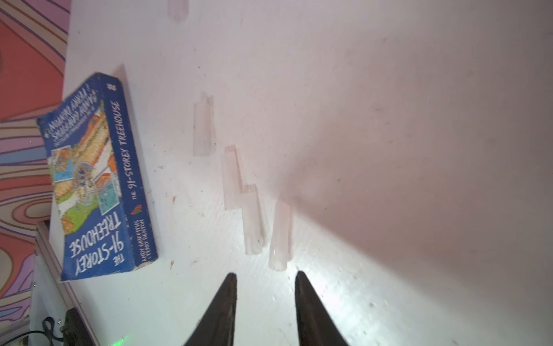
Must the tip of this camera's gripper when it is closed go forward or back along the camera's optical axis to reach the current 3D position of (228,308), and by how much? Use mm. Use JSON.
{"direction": "back", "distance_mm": 25}

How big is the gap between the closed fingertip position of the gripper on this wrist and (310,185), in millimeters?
59

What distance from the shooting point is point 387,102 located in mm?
102

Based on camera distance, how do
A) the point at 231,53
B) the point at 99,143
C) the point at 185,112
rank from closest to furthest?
the point at 231,53, the point at 185,112, the point at 99,143

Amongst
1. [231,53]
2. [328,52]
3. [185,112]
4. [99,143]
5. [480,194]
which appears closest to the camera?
[480,194]

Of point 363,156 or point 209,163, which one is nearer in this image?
point 363,156

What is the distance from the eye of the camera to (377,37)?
102mm

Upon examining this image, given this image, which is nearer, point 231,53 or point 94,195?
point 231,53

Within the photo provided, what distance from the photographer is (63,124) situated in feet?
0.761

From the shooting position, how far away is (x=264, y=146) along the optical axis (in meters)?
0.139

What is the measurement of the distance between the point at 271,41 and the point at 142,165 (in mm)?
180

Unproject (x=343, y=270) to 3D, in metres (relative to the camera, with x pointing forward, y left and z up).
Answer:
(0.117, -0.047, -0.056)

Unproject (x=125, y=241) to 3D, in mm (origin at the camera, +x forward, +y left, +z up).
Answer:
(193, 141, -64)

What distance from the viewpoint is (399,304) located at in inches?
4.10

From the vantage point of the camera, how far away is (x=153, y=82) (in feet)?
0.642

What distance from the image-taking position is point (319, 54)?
0.384ft

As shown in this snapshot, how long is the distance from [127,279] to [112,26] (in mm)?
288

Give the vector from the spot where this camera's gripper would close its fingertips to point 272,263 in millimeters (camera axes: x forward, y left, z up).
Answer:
(46, -3, -12)

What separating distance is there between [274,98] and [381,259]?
11.3cm

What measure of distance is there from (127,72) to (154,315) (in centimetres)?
25.7

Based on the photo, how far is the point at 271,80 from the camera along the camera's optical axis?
5.24 inches

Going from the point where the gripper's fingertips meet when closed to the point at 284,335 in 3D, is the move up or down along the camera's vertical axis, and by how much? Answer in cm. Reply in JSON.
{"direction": "down", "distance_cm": 5.9}

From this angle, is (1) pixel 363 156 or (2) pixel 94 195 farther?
(2) pixel 94 195

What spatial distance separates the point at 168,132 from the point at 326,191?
0.514 feet

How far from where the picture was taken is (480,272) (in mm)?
88

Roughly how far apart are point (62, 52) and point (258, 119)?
0.435 m

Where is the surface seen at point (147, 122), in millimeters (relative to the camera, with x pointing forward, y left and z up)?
(205, 127, 50)
